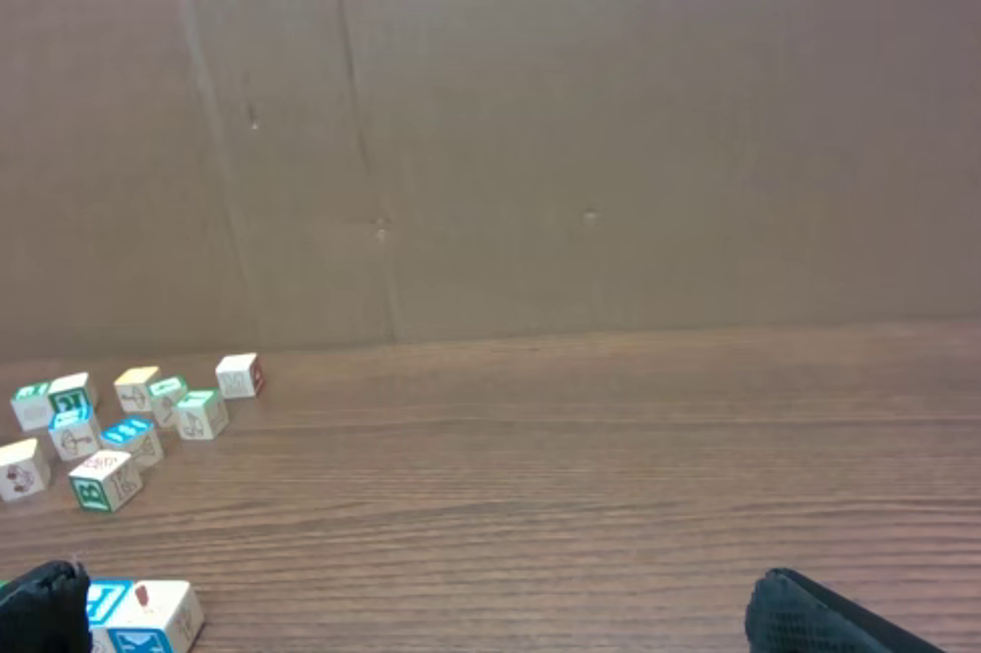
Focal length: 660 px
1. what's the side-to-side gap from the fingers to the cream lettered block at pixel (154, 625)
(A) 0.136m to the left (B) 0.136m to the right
A
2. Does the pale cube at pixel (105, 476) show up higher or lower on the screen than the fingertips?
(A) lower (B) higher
B
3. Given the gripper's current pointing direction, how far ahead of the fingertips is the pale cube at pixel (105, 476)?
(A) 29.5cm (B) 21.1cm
A
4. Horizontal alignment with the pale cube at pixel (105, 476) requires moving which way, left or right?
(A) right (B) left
B
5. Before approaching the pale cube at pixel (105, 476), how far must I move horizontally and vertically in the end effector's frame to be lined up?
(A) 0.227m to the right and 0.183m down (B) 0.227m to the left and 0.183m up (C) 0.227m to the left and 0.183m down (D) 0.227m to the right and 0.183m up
C
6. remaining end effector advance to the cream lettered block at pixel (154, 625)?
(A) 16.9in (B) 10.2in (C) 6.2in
C
